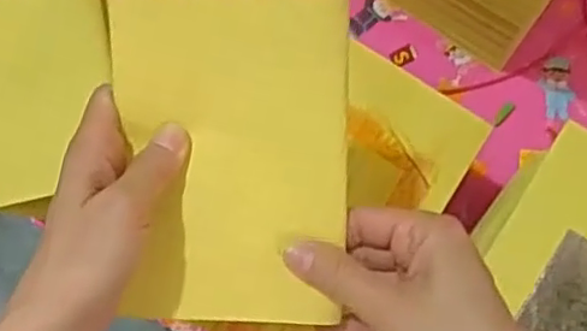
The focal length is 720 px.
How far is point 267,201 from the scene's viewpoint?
35.5 cm

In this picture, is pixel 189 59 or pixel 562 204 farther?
pixel 562 204

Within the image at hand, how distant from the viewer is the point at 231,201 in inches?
13.98

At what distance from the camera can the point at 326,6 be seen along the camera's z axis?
1.113 ft

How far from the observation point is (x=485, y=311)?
1.041 feet

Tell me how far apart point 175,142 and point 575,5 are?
46.0cm

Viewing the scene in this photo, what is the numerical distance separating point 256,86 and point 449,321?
140mm

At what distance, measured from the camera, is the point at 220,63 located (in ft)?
1.143

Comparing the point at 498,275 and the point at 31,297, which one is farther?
the point at 498,275

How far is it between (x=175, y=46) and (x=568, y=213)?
27.0 centimetres

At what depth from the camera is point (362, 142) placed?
1.674ft

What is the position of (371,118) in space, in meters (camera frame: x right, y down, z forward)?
(0.054, -0.033, 0.512)

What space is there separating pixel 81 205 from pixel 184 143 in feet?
0.209

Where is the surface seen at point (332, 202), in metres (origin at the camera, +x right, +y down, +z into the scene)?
(0.019, 0.018, 0.352)

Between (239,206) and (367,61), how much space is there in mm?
202

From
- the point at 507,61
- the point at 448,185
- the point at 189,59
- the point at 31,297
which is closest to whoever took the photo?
the point at 31,297

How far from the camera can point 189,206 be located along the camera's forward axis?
0.354 metres

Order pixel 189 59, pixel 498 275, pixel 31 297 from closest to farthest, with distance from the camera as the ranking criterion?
pixel 31 297 → pixel 189 59 → pixel 498 275

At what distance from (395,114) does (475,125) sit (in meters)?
0.055

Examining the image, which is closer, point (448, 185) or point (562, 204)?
point (562, 204)

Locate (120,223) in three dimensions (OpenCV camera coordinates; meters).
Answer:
(-0.075, 0.025, 0.307)

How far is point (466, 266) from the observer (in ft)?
1.072

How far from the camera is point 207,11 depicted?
34.2 centimetres
